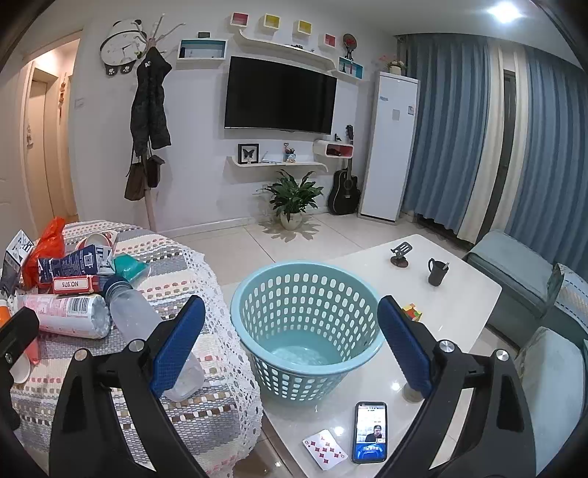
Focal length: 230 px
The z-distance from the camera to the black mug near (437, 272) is 32.0 inches.
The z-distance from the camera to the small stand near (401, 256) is 37.5 inches.
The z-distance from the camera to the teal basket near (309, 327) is 21.4 inches.
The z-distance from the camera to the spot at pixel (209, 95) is 56.4 inches.
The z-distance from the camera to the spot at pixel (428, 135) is 83.3 inches.
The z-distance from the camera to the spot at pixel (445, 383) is 1.9 inches.
